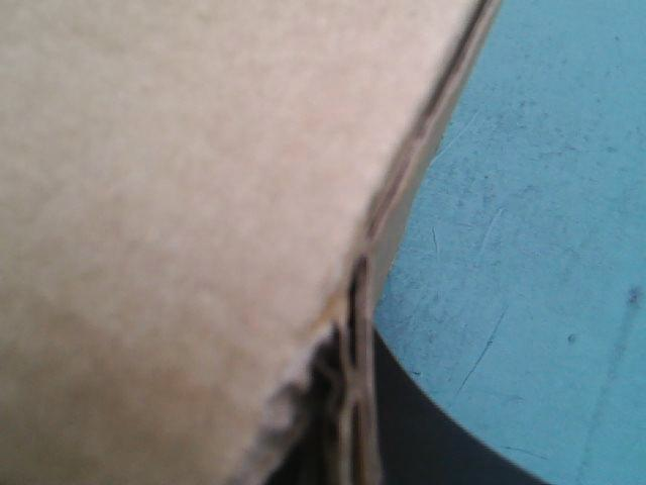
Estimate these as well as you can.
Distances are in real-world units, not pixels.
The spot at pixel <534, 374> and the spot at pixel <434, 222> sit about 3.3 inches from each other.
From the viewpoint of this photo, the spot at pixel <434, 222> is 9.9 inches away.
Out of the spot at pixel <438, 432> and the spot at pixel <595, 236>, the one further from the camera is the spot at pixel <595, 236>.
The camera is separated from the spot at pixel <626, 345> by 9.1 inches.
The actual distance between the spot at pixel <595, 236> and the spot at pixel <489, 306> is close to 2.5 inches.
The Euclidean distance from the spot at pixel <626, 345> to the spot at pixel <438, 432> measures 8.0 inches.
In camera coordinates, the spot at pixel <418, 376> has a depth of 9.0 inches.
